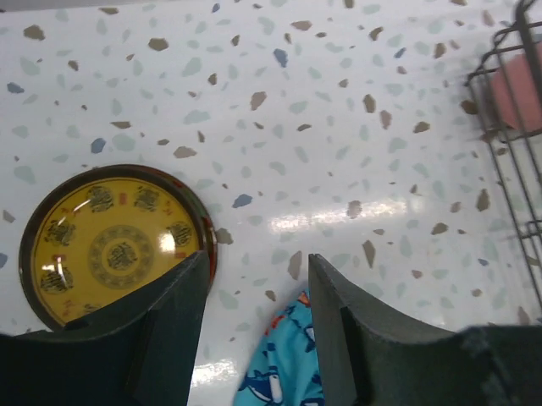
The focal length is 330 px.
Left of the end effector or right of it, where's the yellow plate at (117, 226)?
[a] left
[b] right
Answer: a
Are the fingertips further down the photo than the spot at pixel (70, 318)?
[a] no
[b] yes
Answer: a
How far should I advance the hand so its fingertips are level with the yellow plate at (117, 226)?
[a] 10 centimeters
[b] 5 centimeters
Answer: a
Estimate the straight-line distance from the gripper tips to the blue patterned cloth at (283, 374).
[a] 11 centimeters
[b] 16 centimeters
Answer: b
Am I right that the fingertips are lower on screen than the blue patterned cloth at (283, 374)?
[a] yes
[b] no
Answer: b
